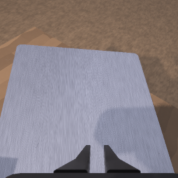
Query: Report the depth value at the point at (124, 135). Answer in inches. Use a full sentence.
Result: Measured from the camera, the point at (124, 135) is 12.0 in away.
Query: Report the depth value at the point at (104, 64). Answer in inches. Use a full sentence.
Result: Measured from the camera, the point at (104, 64) is 15.9 in away.
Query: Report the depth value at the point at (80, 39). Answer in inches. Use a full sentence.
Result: Measured from the camera, the point at (80, 39) is 72.9 in away.
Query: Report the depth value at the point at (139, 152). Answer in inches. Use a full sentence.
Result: Measured from the camera, the point at (139, 152) is 11.4 in away.
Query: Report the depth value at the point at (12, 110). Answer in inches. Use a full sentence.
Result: Measured from the camera, the point at (12, 110) is 12.2 in away.
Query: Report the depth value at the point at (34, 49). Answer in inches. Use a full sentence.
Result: Measured from the camera, the point at (34, 49) is 15.8 in away.
